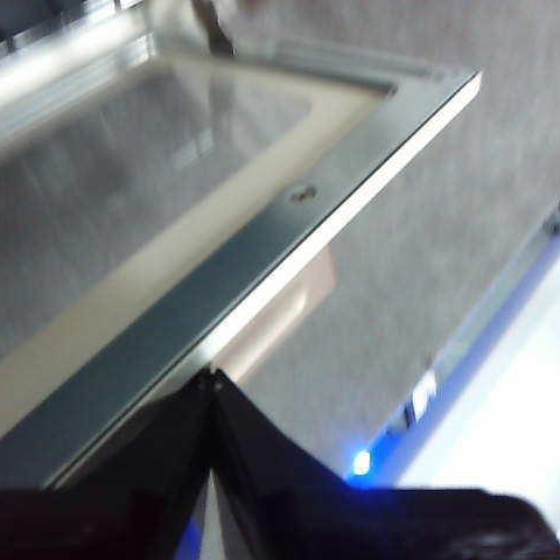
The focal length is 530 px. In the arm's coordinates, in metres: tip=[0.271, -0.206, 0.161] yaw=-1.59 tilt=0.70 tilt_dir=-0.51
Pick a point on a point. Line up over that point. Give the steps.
Point: pixel (210, 378)
Where the gripper would land: (94, 410)
Error right in the picture ~ -0.002 m
Error up in the picture ~ 0.007 m
Picture right, in the arm's axes = (cos(yaw), sin(yaw)) = (cos(-1.59), sin(-1.59)) = (-0.019, -1.000)
Picture up, in the arm's axes = (-sin(yaw), cos(yaw)) = (1.000, -0.019)
Move = error right * picture right + error up * picture up = -0.002 * (-0.019, -1.000) + 0.007 * (1.000, -0.019) = (0.007, 0.002) m
New position = tip + move = (0.271, -0.206) + (0.007, 0.002) = (0.278, -0.204) m
Distance to move = sqrt(0.007**2 + 0.002**2) = 0.007 m
Already lined up (within 0.02 m)? 0.007 < 0.02, so yes
